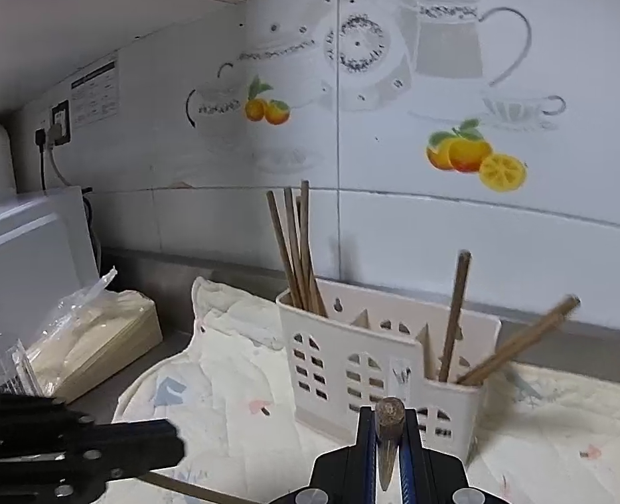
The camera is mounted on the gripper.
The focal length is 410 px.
What's the depth of the spot at (532, 62) in this frame?
=> approximately 0.308 metres
The spot at (378, 22) and the spot at (64, 99): distance?
=> approximately 0.662 metres
Which is nearer to the camera, would you say: the spot at (378, 22) or the spot at (239, 30)?
=> the spot at (378, 22)
Nearer to camera: the spot at (64, 99), or the spot at (307, 390)?
=> the spot at (307, 390)
Estimate the true distance between the spot at (239, 30) and the spot at (532, 62).
=> approximately 0.337 metres
